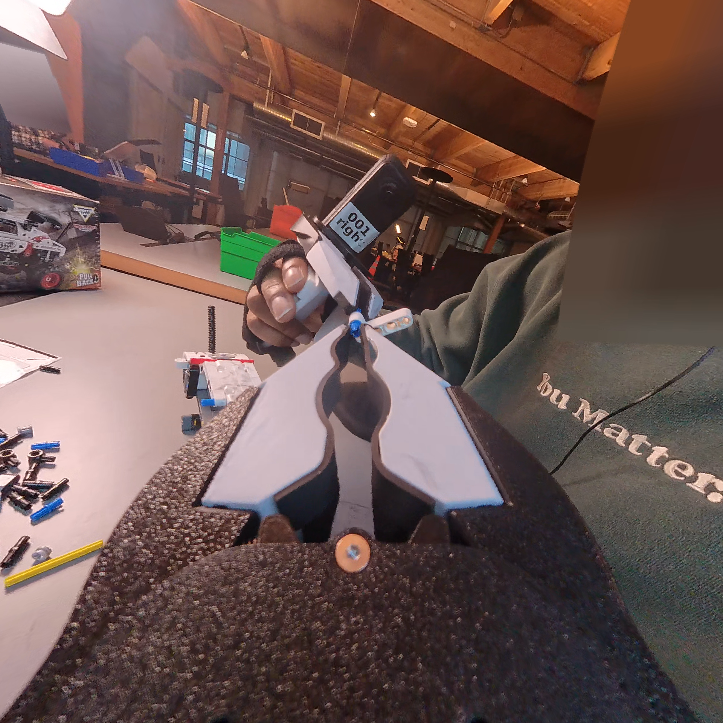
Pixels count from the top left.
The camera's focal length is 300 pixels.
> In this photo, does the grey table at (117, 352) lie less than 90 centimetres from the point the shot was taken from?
yes
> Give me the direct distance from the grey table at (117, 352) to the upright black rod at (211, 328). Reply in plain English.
They're about 16.2 centimetres apart.
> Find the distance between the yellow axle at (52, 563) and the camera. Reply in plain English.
Close to 17.2 centimetres.
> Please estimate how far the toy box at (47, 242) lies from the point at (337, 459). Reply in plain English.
Straight line: 51.9 centimetres.
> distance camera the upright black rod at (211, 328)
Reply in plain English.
I'd estimate 32.1 centimetres.
